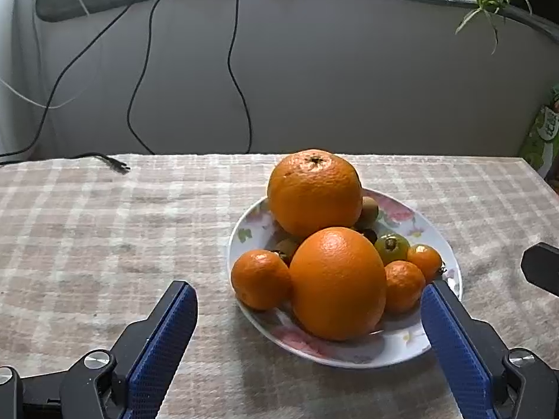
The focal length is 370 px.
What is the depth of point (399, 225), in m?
0.316
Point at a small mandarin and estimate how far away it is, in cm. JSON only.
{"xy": [259, 278], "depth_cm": 20.6}
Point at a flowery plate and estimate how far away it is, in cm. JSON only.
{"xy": [392, 353], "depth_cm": 21.1}
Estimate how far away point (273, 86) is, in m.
0.641
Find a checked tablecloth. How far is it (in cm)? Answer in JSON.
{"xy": [50, 257], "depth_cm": 25.0}
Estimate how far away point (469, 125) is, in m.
0.813
